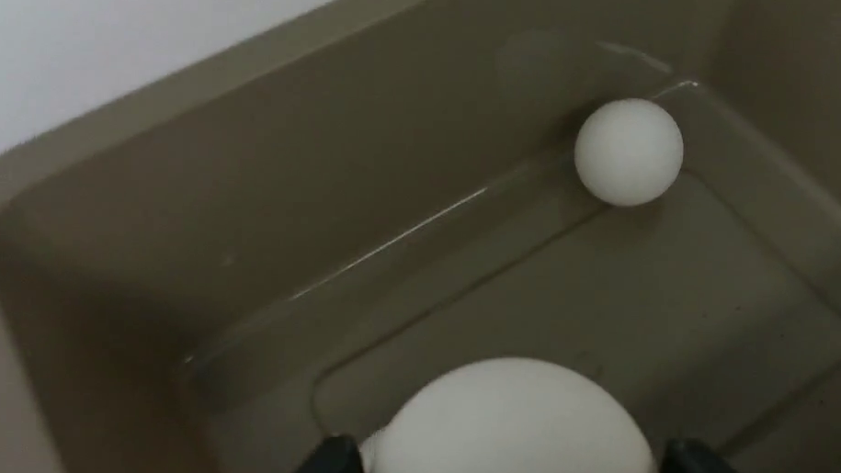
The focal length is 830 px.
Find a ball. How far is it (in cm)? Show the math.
Location: (628, 151)
Edges: (574, 152), (683, 152)
Span in pixels = 683 - 574 = 109 px
True span ≈ 4.0 cm
Distance = focal length * true span / span in pixels = 830 * 4.0 / 109 = 30.5 cm
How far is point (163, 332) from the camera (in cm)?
26.9
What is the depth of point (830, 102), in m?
0.321
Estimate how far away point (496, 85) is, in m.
0.288
